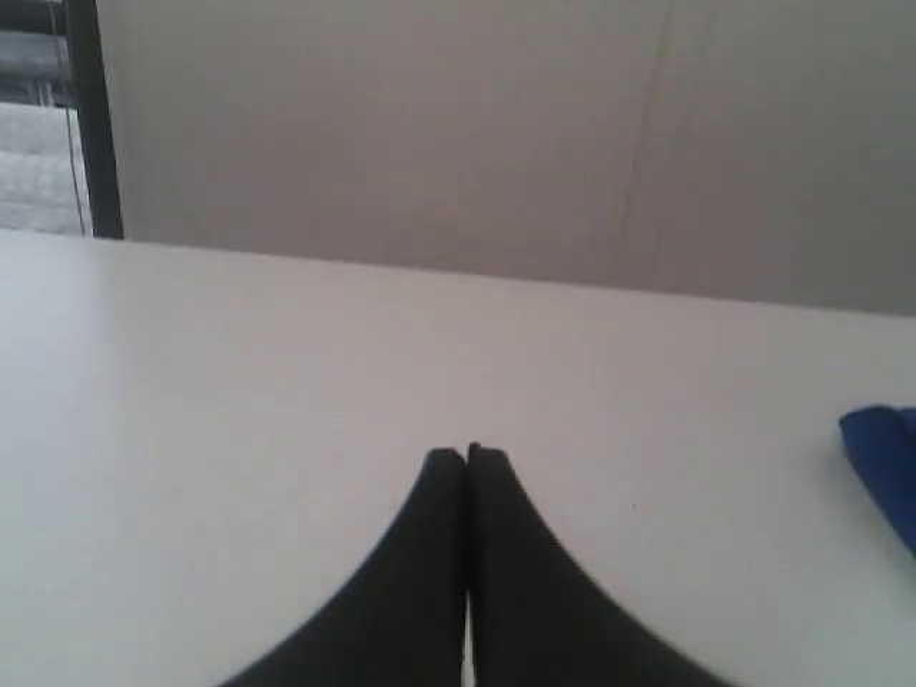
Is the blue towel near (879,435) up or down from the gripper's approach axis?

down

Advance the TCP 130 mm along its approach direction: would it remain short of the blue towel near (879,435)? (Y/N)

Y

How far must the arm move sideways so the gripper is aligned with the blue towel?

right: 269 mm

